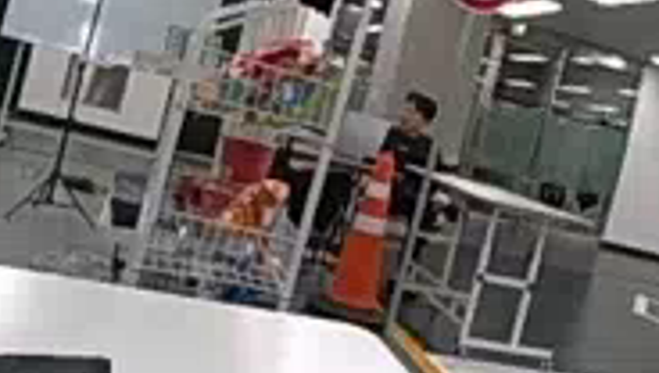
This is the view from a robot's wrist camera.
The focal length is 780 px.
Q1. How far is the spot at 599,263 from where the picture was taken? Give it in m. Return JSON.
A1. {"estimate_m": 6.45}

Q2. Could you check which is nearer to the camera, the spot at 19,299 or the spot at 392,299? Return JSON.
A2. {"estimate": "spot at 19,299"}

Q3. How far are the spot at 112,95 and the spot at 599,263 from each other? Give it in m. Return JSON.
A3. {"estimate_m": 4.25}

